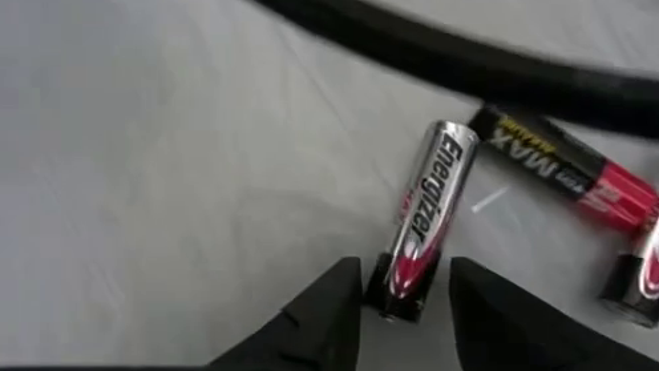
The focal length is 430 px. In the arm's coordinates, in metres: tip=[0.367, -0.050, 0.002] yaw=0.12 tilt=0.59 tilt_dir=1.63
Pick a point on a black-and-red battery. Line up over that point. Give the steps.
Black-and-red battery: pixel (560, 170)
Going straight down, the gripper lands at: (401, 278)
Offset right in the image ≈ 0.037 m
Offset up in the image ≈ 0.025 m
Image right, in the arm's axes = (cos(yaw), sin(yaw)) = (cos(0.12), sin(0.12)) = (0.993, 0.120)
Image up, in the arm's axes = (-sin(yaw), cos(yaw)) = (-0.120, 0.993)
Move = offset right × image right + offset up × image up = 0.037 × (0.993, 0.120) + 0.025 × (-0.120, 0.993) = (0.034, 0.029) m
Goal = tip + move = (0.367, -0.050) + (0.034, 0.029) = (0.401, -0.021) m
Length of the move = √(0.034² + 0.029²) = 0.045 m
Lined up to begin with (within 0.02 m)? 0.045 ≥ 0.02, so no
